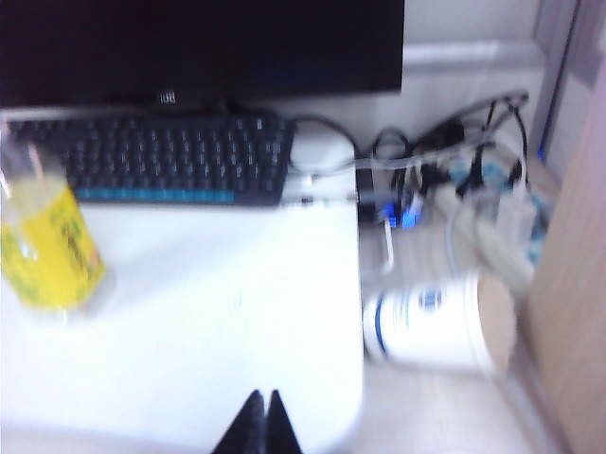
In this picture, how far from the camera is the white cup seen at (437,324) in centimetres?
29.9
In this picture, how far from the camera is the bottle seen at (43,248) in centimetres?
29.5
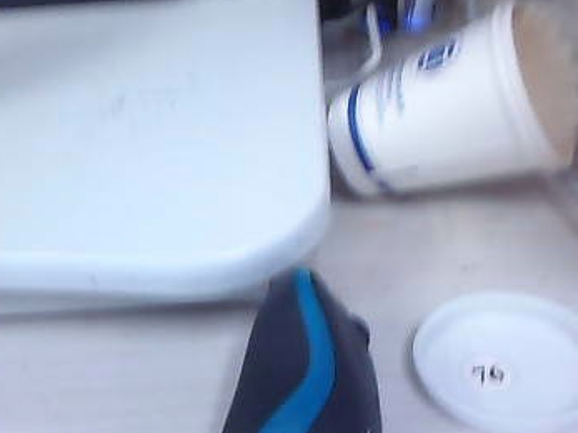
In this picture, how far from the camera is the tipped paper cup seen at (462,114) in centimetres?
31.6
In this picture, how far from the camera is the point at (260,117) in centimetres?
34.1
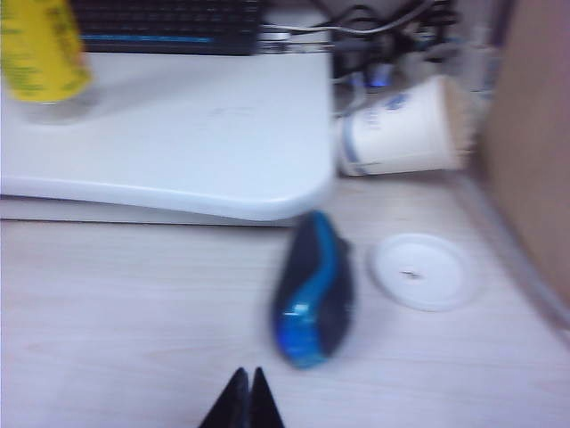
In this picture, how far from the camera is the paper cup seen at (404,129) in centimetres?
30.8
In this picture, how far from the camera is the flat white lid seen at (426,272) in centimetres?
28.2
